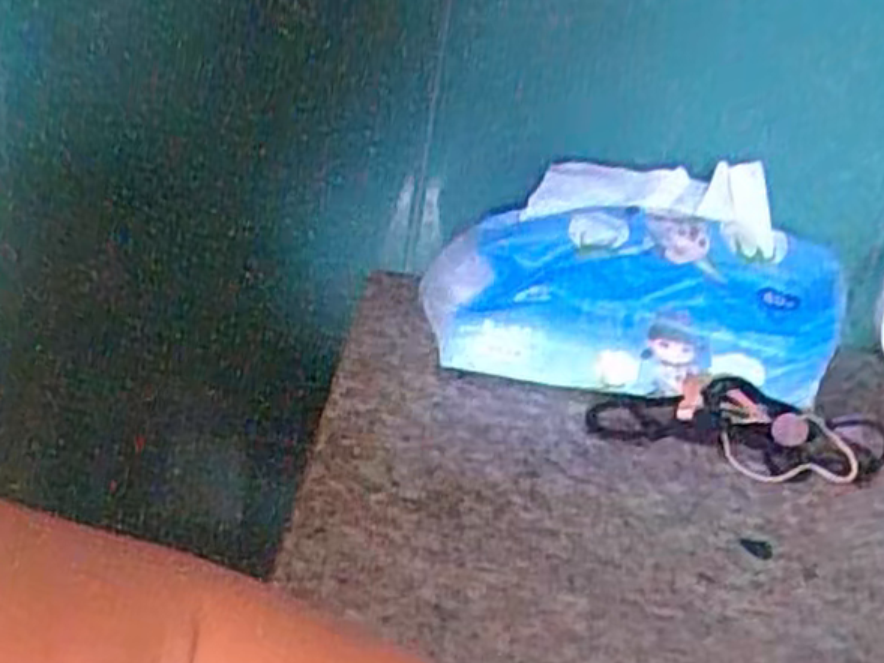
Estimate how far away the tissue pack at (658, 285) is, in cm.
52.9
